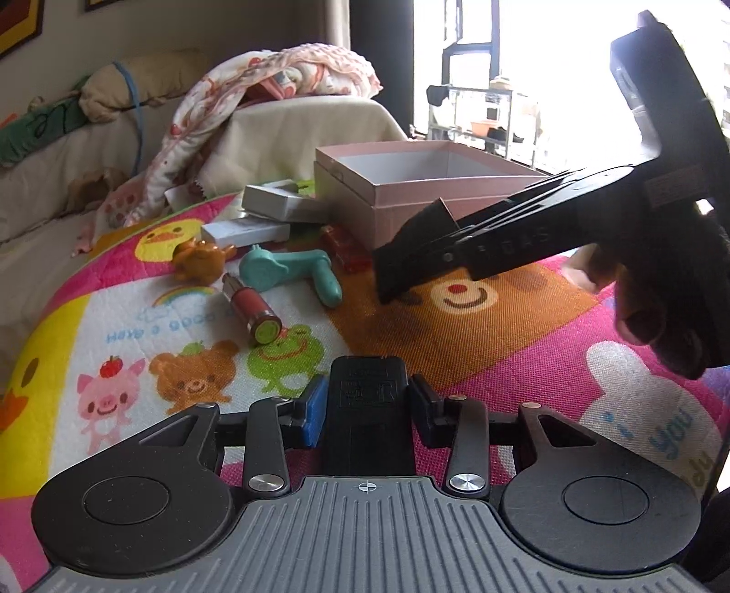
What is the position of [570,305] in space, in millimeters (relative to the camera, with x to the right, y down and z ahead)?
(155, 3, 227)

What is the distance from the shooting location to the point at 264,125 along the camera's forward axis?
17.48 inches

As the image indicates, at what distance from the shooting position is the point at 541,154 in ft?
6.77

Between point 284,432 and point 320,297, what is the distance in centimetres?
14.2

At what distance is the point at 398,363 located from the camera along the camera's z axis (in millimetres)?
147

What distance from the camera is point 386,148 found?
0.41 metres

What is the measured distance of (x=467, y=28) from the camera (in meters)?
2.02

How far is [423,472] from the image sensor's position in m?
0.13

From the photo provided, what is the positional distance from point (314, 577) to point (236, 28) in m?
1.40

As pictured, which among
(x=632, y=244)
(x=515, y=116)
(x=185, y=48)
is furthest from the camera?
(x=515, y=116)

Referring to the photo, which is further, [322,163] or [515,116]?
[515,116]

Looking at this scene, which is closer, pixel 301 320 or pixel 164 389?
pixel 164 389

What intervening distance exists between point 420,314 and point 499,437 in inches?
5.31

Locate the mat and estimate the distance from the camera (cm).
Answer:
(479, 329), 20.9 cm

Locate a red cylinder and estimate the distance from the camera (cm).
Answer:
(251, 306), 20.0 cm

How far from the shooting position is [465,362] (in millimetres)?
185

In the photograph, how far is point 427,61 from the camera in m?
2.83

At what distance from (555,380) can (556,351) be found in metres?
0.03

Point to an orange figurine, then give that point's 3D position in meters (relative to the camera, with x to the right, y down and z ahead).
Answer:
(201, 260), at (-0.130, -0.032, 0.246)

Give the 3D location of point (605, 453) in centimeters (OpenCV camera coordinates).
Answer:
(5.7, 3.6, 6.1)
